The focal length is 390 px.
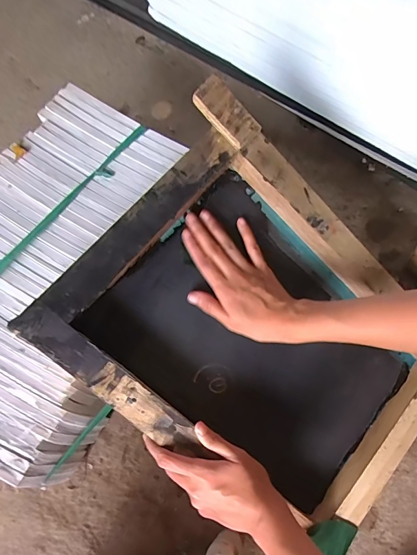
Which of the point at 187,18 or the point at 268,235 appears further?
the point at 187,18

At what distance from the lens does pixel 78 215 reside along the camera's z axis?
47.4 cm

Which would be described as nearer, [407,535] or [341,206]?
[407,535]

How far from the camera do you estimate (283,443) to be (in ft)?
1.40

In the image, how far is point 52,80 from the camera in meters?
0.77

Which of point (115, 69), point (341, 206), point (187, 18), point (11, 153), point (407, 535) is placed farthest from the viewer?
point (115, 69)

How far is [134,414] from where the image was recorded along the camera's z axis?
366 mm

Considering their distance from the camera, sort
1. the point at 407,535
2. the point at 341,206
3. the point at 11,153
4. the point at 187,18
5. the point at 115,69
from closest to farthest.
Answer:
the point at 407,535, the point at 11,153, the point at 341,206, the point at 187,18, the point at 115,69

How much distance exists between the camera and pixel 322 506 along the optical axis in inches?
16.10

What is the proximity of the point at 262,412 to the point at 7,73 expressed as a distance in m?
0.73

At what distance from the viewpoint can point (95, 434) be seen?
49.7 centimetres

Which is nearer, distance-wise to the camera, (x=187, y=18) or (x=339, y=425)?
(x=339, y=425)

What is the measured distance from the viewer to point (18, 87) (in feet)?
2.51

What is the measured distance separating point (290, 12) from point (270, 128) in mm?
167

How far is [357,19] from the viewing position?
0.49 meters

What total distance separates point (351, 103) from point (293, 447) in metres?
0.48

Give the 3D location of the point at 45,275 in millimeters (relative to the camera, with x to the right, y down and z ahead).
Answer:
(-174, 1, 450)

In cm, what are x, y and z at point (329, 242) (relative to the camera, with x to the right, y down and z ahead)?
(14.0, -3.9, 43.9)

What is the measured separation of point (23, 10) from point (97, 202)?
1.874 feet

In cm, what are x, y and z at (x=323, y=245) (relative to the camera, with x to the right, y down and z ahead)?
(13.4, -3.5, 44.3)

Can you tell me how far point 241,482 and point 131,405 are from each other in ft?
0.42

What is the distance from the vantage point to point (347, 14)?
0.49m

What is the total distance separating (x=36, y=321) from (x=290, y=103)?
51.2 centimetres
